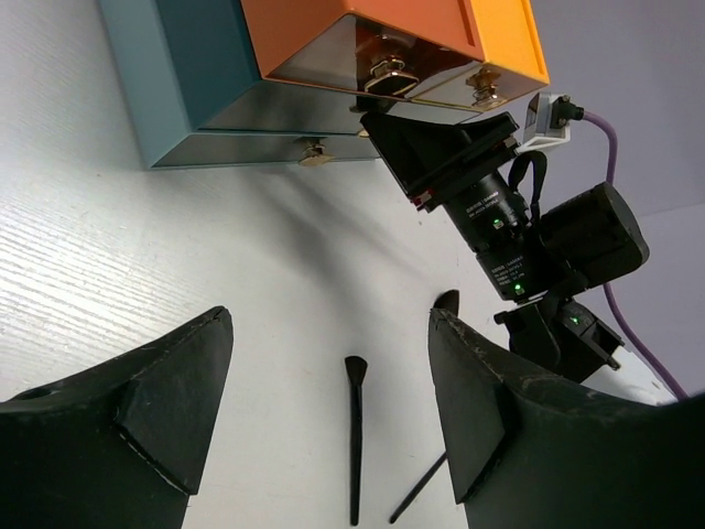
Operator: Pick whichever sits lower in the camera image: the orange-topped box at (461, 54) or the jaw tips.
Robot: the jaw tips
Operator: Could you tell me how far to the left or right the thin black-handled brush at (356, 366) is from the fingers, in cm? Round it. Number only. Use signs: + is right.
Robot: +2
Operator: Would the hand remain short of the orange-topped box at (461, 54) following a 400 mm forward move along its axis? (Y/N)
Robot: N
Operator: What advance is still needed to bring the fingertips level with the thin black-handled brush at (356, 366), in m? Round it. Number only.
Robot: 0.14
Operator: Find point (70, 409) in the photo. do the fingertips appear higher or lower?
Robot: higher
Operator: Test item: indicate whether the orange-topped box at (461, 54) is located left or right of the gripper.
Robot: right
